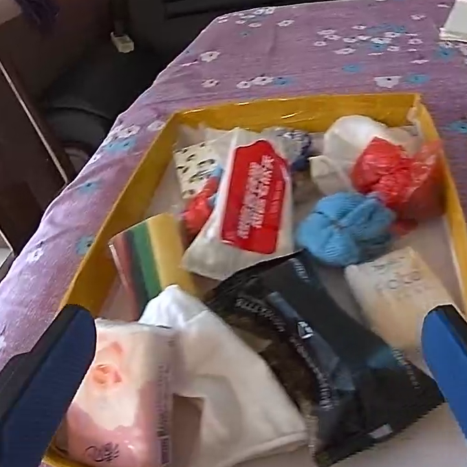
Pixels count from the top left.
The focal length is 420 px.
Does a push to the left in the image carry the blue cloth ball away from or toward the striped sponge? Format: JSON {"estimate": "toward"}
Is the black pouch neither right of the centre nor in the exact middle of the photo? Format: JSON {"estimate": "no"}
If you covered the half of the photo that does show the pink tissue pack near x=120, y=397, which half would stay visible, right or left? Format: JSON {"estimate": "right"}
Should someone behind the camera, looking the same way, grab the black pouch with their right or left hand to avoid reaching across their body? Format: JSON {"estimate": "right"}
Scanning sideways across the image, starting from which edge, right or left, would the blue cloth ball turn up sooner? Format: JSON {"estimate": "right"}
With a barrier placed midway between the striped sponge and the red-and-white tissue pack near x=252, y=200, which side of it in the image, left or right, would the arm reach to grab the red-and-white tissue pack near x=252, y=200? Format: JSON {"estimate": "right"}
